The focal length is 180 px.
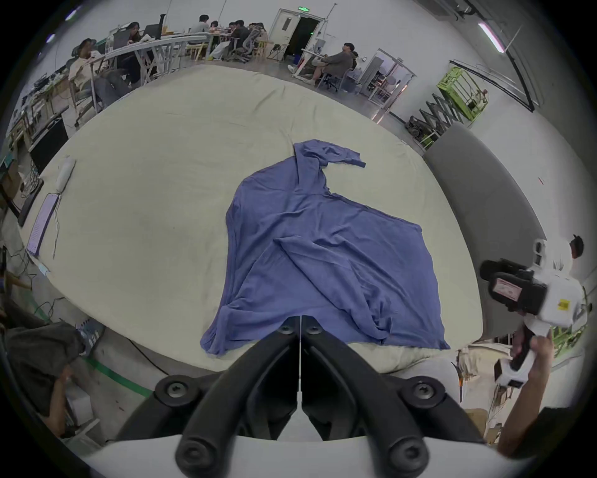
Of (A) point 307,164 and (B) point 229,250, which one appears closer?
(B) point 229,250

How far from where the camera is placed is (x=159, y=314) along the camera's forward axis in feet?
0.60

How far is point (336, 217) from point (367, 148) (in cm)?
52.5

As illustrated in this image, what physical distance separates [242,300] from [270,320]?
5.0 cm

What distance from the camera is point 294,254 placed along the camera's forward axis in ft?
0.99

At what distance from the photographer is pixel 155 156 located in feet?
0.95

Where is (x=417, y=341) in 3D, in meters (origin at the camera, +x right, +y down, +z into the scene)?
(0.278, 0.239, 0.308)

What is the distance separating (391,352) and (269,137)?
0.62 metres

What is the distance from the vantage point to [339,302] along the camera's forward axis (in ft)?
0.94

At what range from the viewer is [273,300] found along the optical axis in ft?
0.83

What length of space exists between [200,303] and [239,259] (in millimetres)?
92

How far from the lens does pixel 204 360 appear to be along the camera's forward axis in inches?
7.14

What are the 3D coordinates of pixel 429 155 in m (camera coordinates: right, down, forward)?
(1.108, -0.712, 1.118)

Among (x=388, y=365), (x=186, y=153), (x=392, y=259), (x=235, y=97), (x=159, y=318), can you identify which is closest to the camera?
(x=159, y=318)

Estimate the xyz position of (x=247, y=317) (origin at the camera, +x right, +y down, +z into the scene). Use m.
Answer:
(-0.071, 0.109, 0.224)

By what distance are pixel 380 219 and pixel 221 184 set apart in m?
0.41

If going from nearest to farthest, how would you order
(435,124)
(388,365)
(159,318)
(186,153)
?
(159,318) < (388,365) < (186,153) < (435,124)

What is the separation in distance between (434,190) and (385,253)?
2.834 ft

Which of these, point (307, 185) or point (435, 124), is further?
point (435, 124)

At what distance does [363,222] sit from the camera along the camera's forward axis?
1.387 feet

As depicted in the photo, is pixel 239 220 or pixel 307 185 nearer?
pixel 239 220

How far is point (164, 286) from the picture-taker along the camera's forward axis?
0.20m

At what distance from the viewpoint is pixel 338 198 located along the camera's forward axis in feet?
1.41
